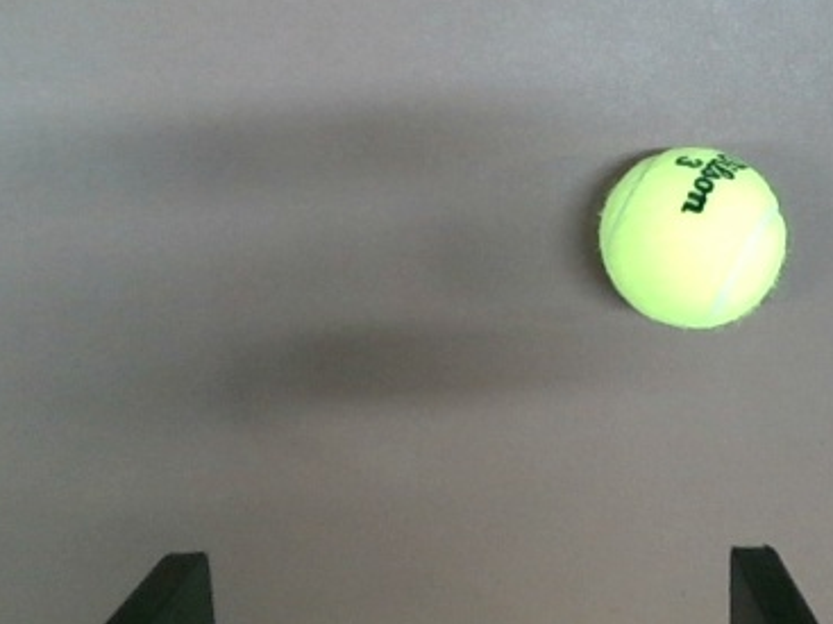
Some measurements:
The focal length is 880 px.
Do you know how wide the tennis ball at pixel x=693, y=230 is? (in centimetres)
About 7 centimetres, judging by the image.
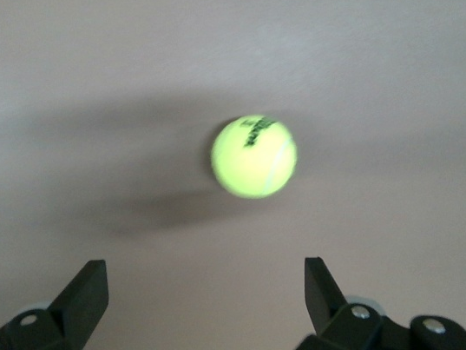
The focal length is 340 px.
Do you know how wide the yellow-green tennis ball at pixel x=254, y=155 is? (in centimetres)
About 7 centimetres, judging by the image.
